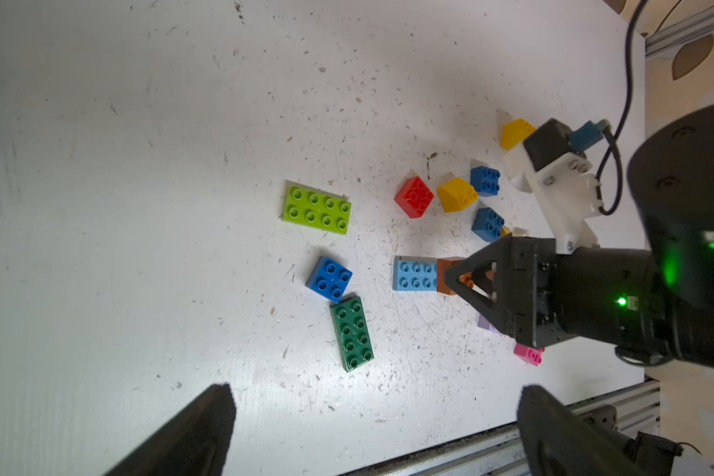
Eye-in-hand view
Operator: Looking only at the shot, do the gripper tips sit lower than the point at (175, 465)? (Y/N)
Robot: N.
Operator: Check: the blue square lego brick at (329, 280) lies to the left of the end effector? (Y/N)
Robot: Y.
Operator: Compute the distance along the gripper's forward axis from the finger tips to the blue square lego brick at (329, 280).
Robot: 6.6 in.
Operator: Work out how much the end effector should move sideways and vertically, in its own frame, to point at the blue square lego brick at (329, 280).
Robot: Left 1.7 in, down 2.9 in.
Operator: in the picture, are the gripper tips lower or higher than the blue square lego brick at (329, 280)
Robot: Lower.
